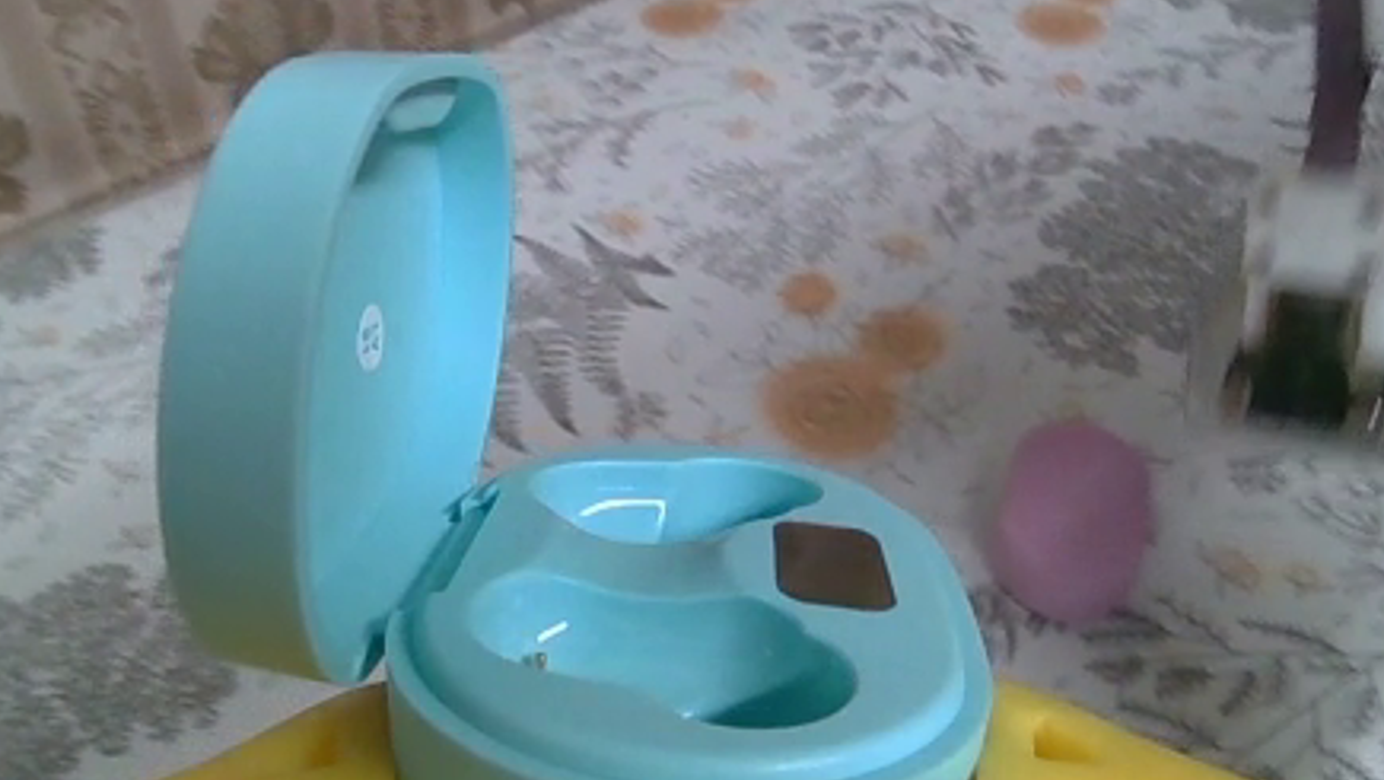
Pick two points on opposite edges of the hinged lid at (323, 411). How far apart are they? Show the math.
True size ≈ 3.7 cm
Endpoints: (287, 669), (375, 54)
Apparent size = √((375 - 287)² + (669 - 54)²) = 621 px
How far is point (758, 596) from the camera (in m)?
0.09
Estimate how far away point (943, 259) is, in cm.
46.6
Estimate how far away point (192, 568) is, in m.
0.07
